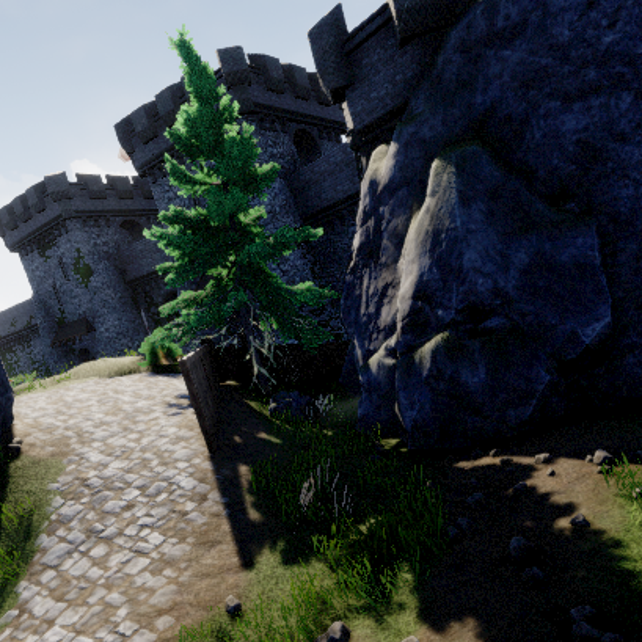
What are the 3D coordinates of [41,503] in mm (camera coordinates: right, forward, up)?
(-5164, 9455, -3448)

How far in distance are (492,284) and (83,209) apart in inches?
1594

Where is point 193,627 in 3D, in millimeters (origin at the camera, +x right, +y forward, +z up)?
(-1388, 5272, -3378)

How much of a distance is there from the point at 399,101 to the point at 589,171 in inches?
278

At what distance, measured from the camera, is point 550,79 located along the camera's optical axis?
11264 mm

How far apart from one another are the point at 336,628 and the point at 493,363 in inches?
234

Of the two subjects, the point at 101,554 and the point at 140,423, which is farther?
the point at 140,423

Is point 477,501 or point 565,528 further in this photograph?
point 477,501

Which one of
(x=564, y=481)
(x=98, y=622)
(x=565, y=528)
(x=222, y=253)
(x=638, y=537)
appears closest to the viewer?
(x=638, y=537)

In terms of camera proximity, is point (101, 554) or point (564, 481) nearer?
point (564, 481)

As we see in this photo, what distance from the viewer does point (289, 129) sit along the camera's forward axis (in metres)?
33.3

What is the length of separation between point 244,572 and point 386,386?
6.27 meters

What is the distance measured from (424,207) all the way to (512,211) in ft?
6.57

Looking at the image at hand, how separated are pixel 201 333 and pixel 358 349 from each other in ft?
76.2

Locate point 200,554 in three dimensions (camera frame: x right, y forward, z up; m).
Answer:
(-1.76, 7.17, -3.46)

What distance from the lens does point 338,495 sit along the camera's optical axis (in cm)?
880

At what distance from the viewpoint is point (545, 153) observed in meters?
10.9

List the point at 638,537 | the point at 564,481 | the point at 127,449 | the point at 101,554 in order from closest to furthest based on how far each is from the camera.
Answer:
the point at 638,537
the point at 564,481
the point at 101,554
the point at 127,449

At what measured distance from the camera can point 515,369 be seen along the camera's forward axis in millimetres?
9261

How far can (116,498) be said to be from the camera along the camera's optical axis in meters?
9.07

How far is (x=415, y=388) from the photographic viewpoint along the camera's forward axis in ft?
34.7

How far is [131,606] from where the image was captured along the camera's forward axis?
20.5 ft

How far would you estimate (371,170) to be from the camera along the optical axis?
1496cm
